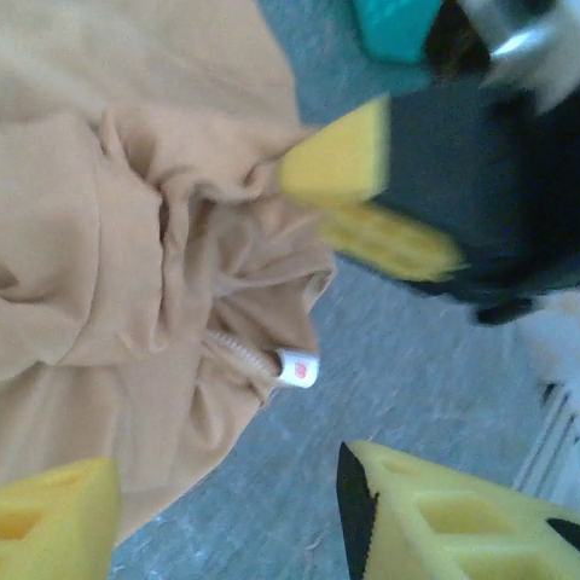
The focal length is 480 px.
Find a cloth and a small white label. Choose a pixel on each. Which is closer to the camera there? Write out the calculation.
Cloth: at (75, 272), depth ≈ 15.8 cm
Small white label: at (297, 365), depth ≈ 24.2 cm
Depths: 15.8 < 24.2
Closer to the camera: cloth
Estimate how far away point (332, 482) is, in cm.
29.1
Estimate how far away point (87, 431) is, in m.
0.20
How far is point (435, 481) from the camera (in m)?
0.07
